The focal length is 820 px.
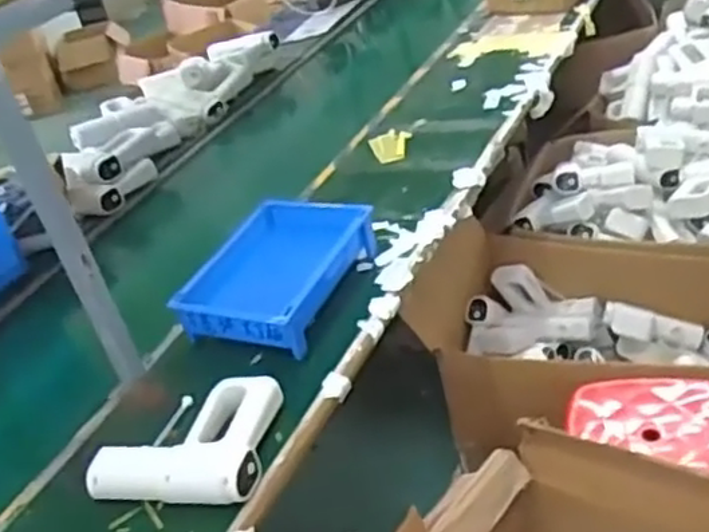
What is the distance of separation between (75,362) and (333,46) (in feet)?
4.765

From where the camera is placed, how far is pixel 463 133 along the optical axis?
1.677 meters

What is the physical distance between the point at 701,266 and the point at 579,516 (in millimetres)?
683

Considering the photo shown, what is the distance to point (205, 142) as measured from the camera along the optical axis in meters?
2.062

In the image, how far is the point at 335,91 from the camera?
2.610 m

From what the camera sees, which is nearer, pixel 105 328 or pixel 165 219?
pixel 105 328

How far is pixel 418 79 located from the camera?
201.2 cm

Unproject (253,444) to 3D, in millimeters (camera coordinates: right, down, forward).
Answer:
(-124, 220, 1022)

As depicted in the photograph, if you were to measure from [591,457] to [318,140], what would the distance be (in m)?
1.586

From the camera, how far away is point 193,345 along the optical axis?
4.156ft

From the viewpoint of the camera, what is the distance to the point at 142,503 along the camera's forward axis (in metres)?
1.043

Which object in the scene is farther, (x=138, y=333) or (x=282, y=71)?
(x=282, y=71)

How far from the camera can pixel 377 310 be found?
1242mm

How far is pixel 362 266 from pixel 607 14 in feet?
5.858

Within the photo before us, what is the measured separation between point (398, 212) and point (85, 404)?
0.645m

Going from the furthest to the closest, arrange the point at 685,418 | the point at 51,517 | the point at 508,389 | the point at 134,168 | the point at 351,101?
the point at 351,101
the point at 134,168
the point at 508,389
the point at 685,418
the point at 51,517

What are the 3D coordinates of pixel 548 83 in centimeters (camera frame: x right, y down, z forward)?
(42.8, -40.2, 180.6)

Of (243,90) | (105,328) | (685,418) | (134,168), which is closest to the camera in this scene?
(105,328)

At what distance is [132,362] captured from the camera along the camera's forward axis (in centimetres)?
122.2

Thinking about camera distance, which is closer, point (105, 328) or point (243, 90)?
point (105, 328)

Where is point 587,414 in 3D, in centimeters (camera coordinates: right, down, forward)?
(37.8, 24.1, 133.8)

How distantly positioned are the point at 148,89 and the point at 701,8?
1690mm

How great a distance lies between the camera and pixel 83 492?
3.520ft
